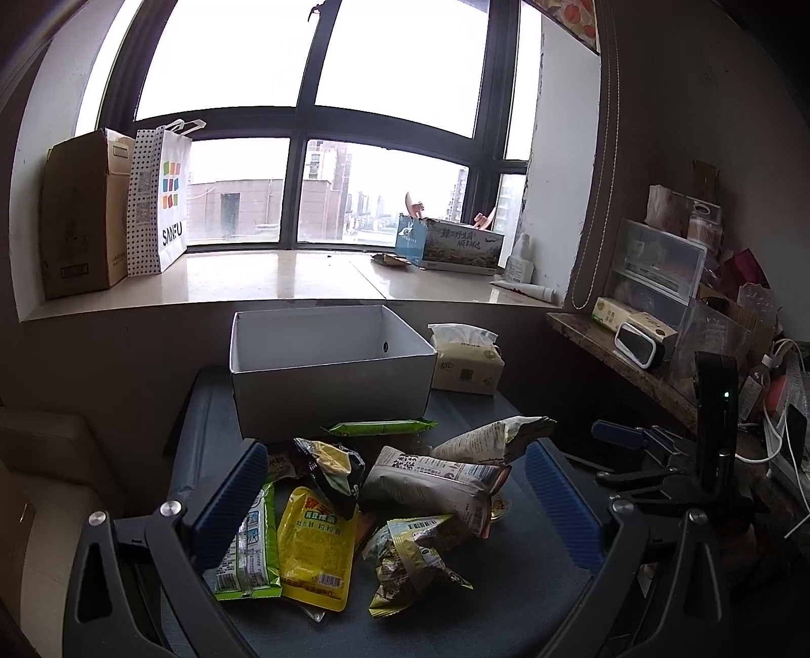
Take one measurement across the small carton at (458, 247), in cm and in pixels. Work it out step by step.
True span ≈ 37.4 cm
Endpoints: (395, 238), (500, 254)
Span in pixels = √((500 − 395)² + (254 − 238)²) = 106 px
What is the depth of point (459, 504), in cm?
26.0
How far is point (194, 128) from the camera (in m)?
0.575
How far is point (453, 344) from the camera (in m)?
0.578
